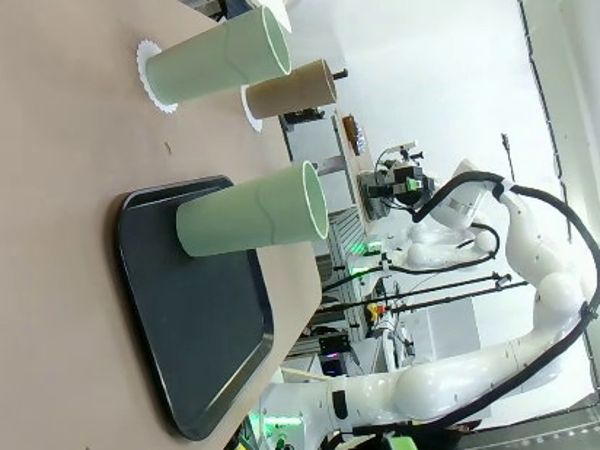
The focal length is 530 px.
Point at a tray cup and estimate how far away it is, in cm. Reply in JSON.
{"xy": [252, 208], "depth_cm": 54.6}
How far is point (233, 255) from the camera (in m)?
0.727
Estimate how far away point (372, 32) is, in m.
3.167
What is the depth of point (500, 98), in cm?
310.1
